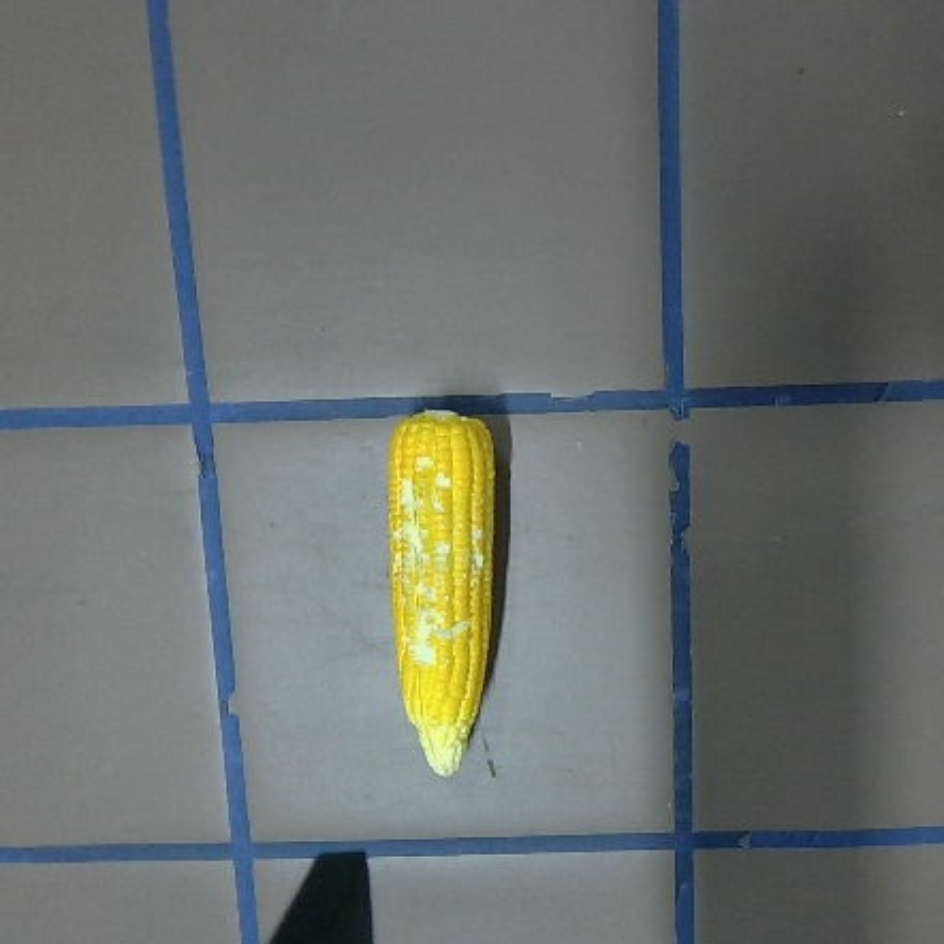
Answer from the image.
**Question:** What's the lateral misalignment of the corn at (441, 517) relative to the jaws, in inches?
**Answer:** left: 3.2 in

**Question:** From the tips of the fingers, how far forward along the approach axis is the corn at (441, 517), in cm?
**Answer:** roughly 29.7 cm

